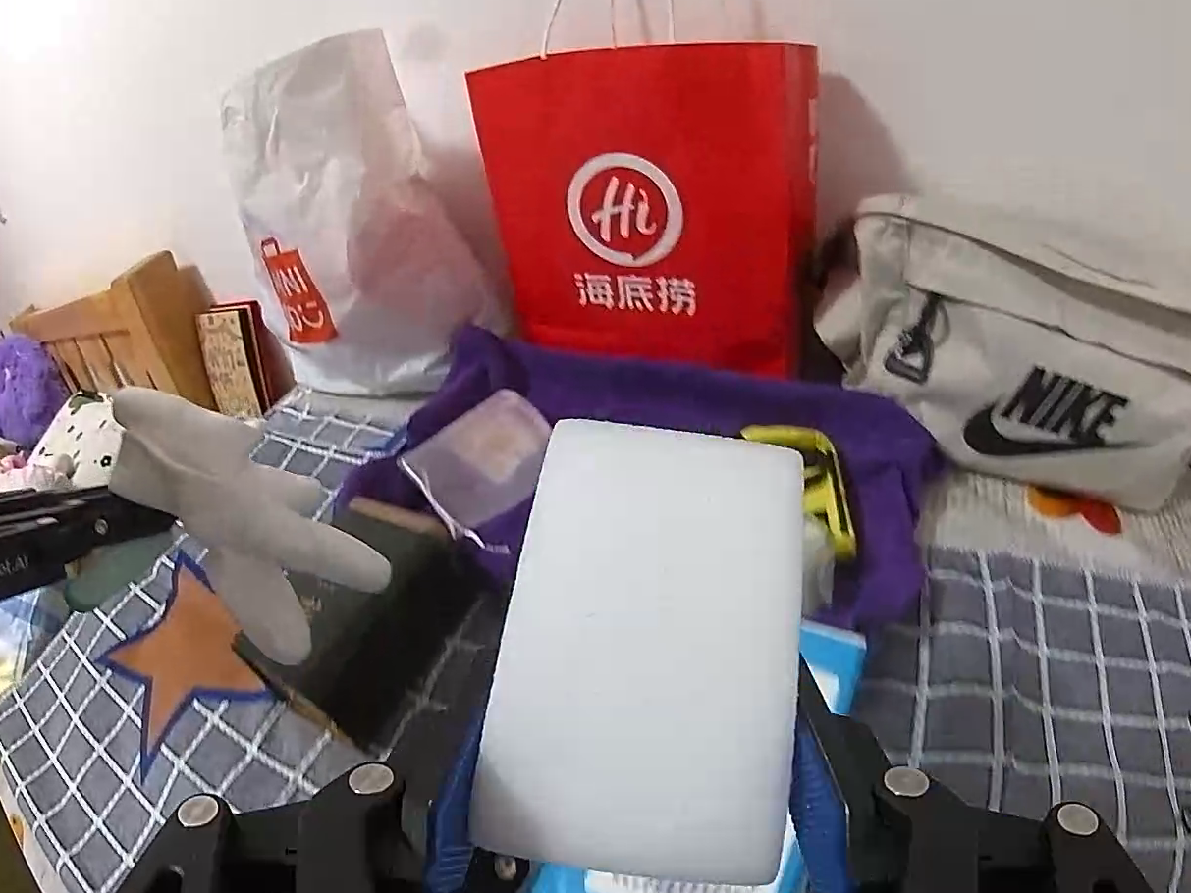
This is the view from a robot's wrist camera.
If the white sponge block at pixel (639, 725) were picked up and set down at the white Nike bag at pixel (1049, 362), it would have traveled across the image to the right.
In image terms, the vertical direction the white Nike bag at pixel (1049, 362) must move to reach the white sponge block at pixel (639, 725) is down.
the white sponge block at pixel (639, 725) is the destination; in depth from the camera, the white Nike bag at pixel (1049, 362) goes closer
